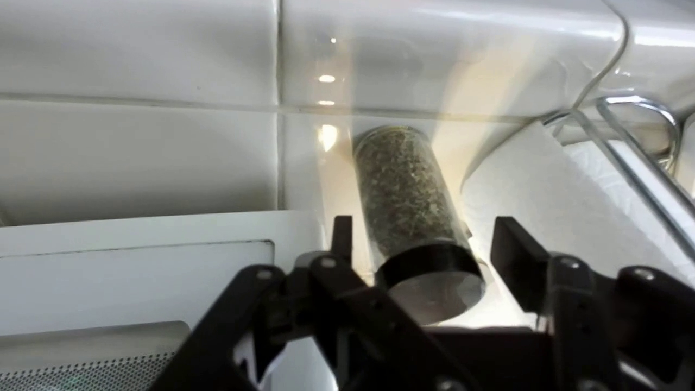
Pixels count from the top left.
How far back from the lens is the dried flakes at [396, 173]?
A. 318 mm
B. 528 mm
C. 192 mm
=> C.
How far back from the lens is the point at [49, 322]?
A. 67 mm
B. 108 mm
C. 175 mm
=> C.
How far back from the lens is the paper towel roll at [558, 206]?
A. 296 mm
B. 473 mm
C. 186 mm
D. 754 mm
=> C.
